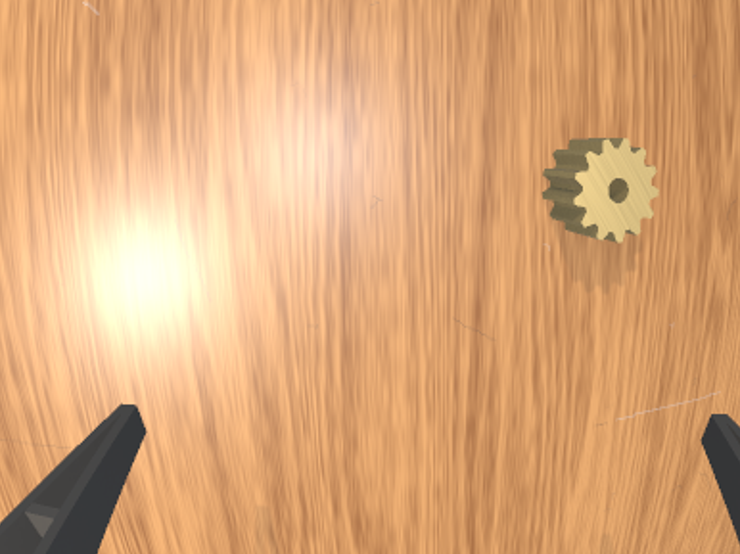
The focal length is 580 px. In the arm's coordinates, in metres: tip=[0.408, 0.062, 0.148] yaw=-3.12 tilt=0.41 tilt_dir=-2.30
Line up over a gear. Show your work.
Gear: at (595, 183)
Going straight down, the gripper lands at: (356, 324)
Gap right in the picture: about 0.064 m
Gap up in the picture: about 0.042 m
Picture right, in the arm's axes = (cos(yaw), sin(yaw)) = (cos(-3.12), sin(-3.12)) = (-1.000, -0.022)
Picture up, in the arm's axes = (-sin(yaw), cos(yaw)) = (0.022, -1.000)
Move = gap right * picture right + gap up * picture up = 0.064 * (-1.000, -0.022) + 0.042 * (0.022, -1.000) = (-0.063, -0.043) m
Target = tip + move = (0.408, 0.062) + (-0.063, -0.043) = (0.345, 0.019) m
Distance to move = sqrt((-0.063)^2 + (-0.043)^2) = 0.076 m
Lined up before moving (within 0.02 m)? 0.076 >= 0.02, so no
